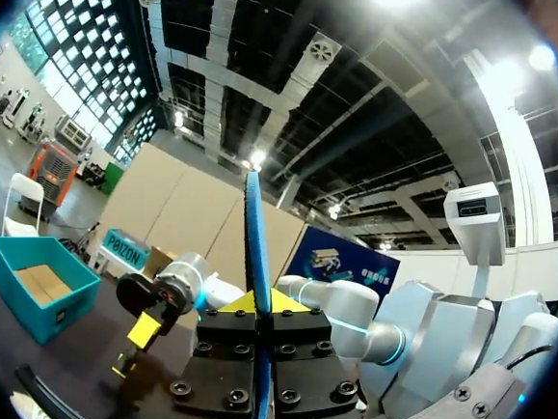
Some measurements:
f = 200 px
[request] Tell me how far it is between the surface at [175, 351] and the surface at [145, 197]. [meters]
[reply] 2.031 m
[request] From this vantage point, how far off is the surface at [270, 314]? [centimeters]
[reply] 9.0 cm
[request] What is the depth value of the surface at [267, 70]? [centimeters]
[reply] 442.4 cm
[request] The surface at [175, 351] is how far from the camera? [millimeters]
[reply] 592 mm
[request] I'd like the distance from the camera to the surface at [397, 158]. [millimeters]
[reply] 5014 mm
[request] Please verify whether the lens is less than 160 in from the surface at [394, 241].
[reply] nope
